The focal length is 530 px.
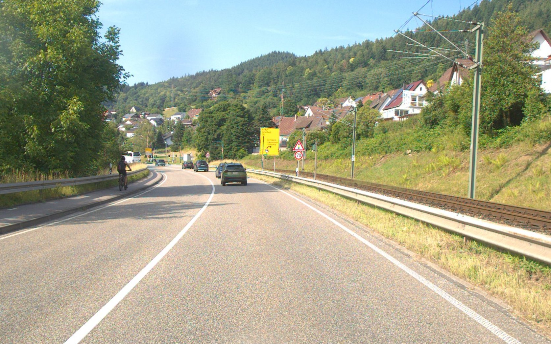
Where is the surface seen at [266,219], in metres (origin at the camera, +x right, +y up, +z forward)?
(-0.24, -1.19, 13.90)

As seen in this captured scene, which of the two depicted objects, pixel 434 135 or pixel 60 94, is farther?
pixel 434 135

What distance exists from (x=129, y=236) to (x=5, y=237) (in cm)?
252

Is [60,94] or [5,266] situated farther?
[60,94]

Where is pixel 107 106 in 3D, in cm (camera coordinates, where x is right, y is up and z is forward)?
(-939, 347, 2945)

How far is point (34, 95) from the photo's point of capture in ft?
77.1

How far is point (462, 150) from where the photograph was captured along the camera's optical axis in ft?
126

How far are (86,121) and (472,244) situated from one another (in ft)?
68.1

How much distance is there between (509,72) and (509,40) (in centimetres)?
208

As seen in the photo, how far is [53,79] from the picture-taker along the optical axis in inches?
988

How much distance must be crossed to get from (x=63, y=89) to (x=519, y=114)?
29.9 m

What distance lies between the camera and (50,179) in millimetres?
20417

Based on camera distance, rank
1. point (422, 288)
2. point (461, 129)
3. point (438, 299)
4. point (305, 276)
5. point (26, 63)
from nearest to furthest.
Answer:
point (438, 299), point (422, 288), point (305, 276), point (26, 63), point (461, 129)

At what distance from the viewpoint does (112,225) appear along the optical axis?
12729 mm

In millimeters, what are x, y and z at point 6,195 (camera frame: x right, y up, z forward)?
(-8403, -703, 16454)

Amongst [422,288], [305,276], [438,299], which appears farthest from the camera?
[305,276]

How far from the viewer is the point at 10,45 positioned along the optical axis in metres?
24.0

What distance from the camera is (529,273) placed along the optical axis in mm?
6333

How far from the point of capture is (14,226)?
1276 centimetres

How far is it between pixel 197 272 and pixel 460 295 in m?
3.38

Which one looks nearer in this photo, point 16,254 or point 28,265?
point 28,265

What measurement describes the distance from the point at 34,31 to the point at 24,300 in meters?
20.6

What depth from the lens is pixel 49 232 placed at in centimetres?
1154
